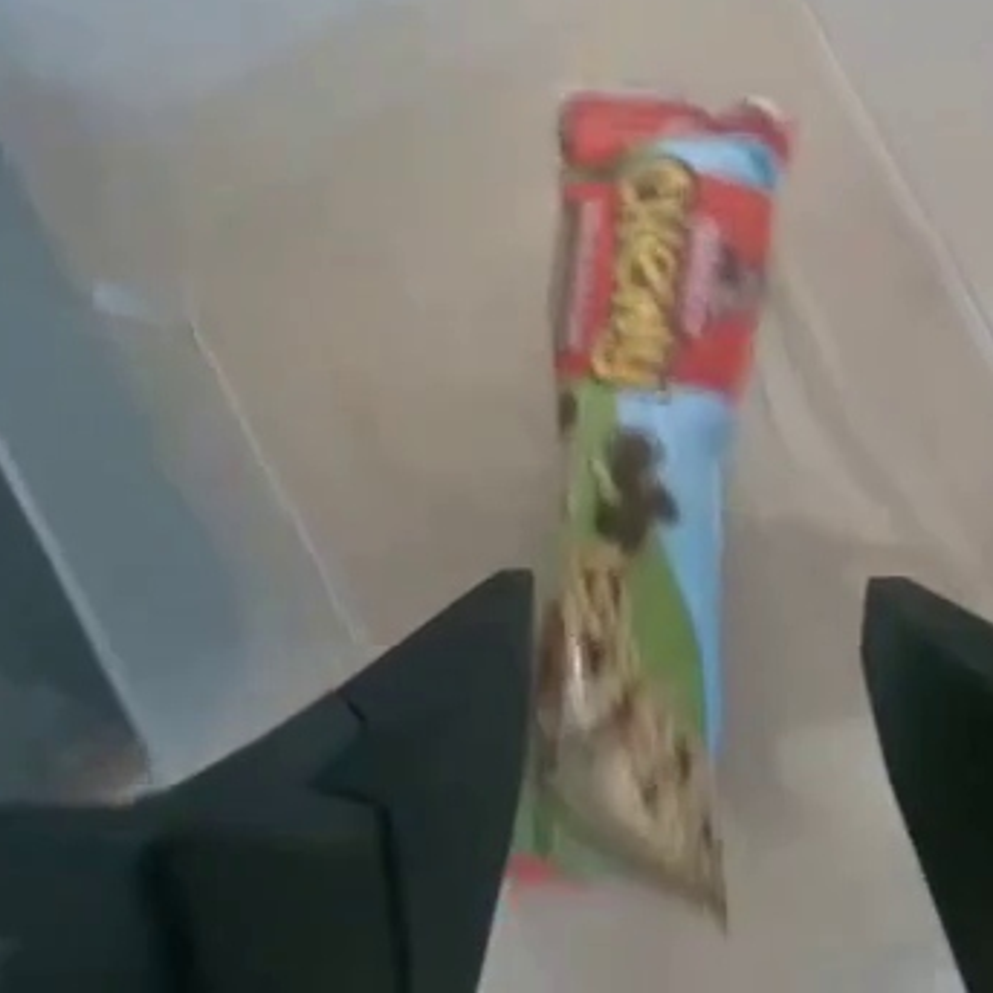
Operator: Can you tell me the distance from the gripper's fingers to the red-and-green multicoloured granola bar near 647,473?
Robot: Roughly 0.026 m.
